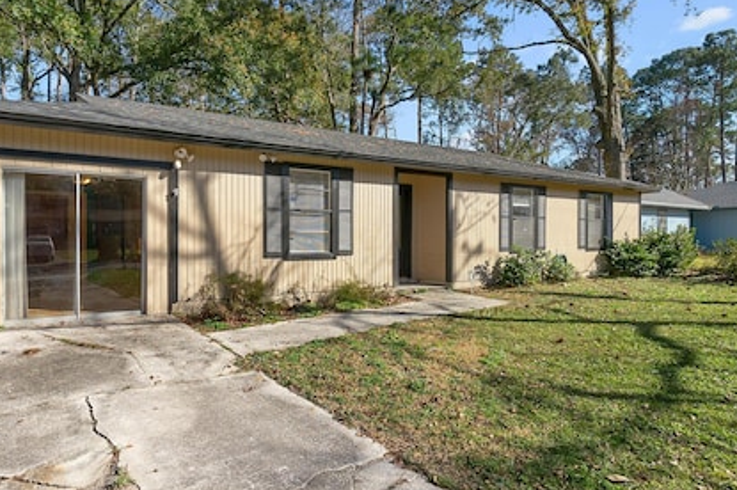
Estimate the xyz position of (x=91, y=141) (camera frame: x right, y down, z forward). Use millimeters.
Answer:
(-3601, -1343, 5901)

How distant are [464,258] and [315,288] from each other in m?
3.63

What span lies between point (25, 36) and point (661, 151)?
44806 millimetres

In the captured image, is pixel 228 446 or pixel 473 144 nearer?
pixel 228 446

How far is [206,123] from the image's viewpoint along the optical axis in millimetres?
8135

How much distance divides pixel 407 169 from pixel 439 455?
7.06 meters

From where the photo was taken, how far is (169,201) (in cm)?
651

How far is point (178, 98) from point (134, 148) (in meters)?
12.8

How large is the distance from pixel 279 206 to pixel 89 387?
4338mm

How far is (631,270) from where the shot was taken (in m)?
13.0

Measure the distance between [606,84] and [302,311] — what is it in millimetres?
13400

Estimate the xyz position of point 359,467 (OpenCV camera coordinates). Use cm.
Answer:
(-6, 127, 271)

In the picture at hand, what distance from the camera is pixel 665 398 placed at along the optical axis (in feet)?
13.0

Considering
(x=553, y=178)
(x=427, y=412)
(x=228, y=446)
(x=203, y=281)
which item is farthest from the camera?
(x=553, y=178)

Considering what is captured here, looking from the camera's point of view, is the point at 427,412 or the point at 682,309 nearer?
the point at 427,412

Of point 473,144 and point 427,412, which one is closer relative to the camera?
point 427,412

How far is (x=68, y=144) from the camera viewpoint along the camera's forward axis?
5733mm

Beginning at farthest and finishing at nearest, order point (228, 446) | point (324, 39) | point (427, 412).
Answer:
point (324, 39)
point (427, 412)
point (228, 446)

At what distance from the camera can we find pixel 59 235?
572cm

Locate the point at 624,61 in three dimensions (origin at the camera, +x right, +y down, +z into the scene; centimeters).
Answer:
(797, -579, 1585)

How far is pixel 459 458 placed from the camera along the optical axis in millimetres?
2864

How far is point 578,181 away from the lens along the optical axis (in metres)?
12.2

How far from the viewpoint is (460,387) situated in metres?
4.10
